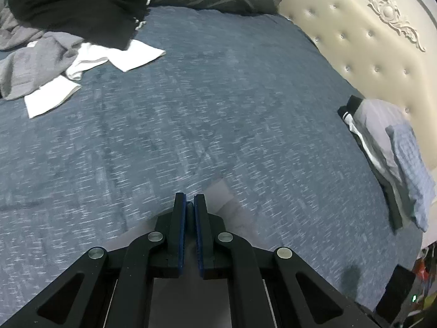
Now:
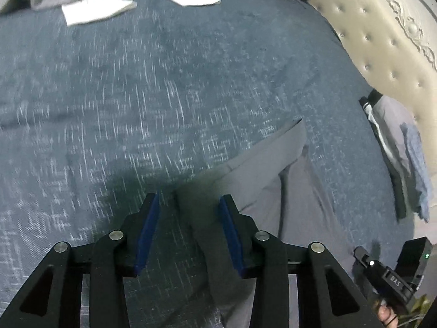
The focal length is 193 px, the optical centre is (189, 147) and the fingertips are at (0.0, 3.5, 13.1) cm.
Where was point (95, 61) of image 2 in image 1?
[50, 153]
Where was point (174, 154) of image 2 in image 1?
[105, 228]
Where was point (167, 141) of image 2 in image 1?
[99, 217]
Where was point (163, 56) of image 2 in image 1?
[99, 140]
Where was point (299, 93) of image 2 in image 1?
[244, 138]
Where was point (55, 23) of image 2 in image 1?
[22, 116]
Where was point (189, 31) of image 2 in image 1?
[126, 102]
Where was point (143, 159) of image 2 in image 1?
[84, 232]
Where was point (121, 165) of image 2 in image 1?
[70, 236]
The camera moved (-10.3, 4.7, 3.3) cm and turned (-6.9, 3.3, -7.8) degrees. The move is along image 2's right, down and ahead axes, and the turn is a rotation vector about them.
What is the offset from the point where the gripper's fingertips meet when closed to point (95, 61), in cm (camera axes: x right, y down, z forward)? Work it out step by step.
In image 1: (50, 153)
Lens distortion: too large to triangulate
Depth by eye ≈ 16.7 cm
Right of the camera ≈ -9.7 cm
Down from the camera ≈ -8.9 cm
Offset = (right, down, depth) - fingertips = (-9.7, -8.9, 16.7) - (0.0, 3.5, 13.1) = (-9.7, -12.4, 3.6) cm
Would closing now pinch that exact spot? no
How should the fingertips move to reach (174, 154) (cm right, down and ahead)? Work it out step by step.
In image 1: (105, 228)
Lens distortion: too large to triangulate
Depth by eye ≈ 15.7 cm
Right of the camera = (x - centre x) × depth / focal length = (174 - 189) × 15.7 / 193 = -1.2 cm
Down from the camera = (y - centre y) × depth / focal length = (154 - 147) × 15.7 / 193 = 0.6 cm
Offset = (right, down, depth) - fingertips = (-1.2, 0.6, 15.7) - (0.0, 3.5, 13.1) = (-1.2, -2.9, 2.6) cm
Would closing now pinch that exact spot? no
